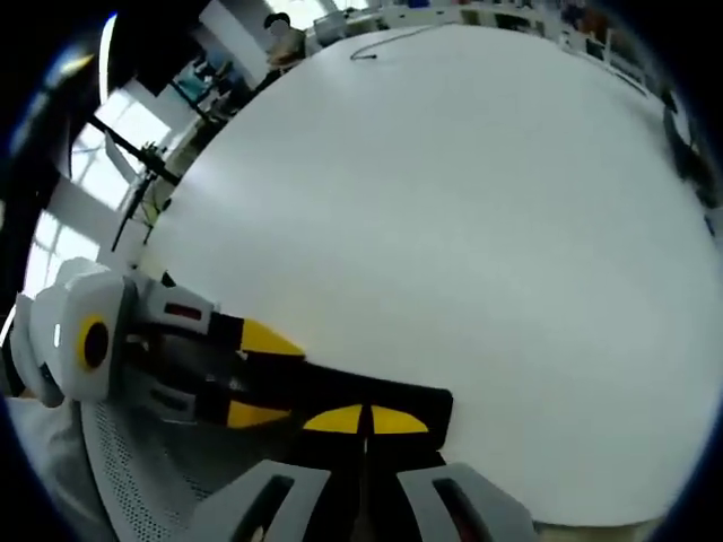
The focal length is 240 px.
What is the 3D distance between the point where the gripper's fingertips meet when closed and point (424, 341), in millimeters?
39

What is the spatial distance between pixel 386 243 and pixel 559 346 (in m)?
0.142

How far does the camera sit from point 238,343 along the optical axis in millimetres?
134

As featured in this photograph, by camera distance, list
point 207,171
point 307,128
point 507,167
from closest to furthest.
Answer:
point 507,167 < point 307,128 < point 207,171

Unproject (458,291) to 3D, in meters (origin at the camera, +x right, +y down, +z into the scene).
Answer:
(0.061, 0.001, 0.146)

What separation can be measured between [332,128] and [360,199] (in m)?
0.159

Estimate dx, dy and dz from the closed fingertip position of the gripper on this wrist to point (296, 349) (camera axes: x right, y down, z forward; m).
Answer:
(-0.058, -0.015, 0.030)

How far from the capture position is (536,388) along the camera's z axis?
0.107 metres

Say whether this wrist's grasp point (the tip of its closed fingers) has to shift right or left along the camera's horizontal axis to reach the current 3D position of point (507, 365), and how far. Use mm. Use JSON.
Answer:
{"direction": "right", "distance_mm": 75}

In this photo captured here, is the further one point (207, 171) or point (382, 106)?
point (207, 171)

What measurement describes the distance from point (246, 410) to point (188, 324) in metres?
0.067

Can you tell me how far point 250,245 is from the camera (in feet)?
0.770

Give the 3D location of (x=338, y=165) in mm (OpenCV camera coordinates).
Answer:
(-27, -134, 230)

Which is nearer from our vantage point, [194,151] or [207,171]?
[207,171]

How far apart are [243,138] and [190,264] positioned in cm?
31.7

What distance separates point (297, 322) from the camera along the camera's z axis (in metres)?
0.180

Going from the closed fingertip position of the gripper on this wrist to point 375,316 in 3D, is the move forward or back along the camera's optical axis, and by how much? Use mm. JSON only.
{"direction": "forward", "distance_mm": 32}

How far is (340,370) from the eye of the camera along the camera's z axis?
152mm

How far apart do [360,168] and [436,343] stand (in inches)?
6.99

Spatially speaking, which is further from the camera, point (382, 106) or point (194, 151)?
point (194, 151)

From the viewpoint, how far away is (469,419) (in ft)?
0.383

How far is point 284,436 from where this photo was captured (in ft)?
0.467

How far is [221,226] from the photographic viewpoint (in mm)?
275

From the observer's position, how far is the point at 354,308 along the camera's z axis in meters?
0.167

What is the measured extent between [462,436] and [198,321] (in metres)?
0.175

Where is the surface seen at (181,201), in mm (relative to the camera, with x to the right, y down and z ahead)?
(-420, -207, 405)

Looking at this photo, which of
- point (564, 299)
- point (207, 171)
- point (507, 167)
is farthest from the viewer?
point (207, 171)
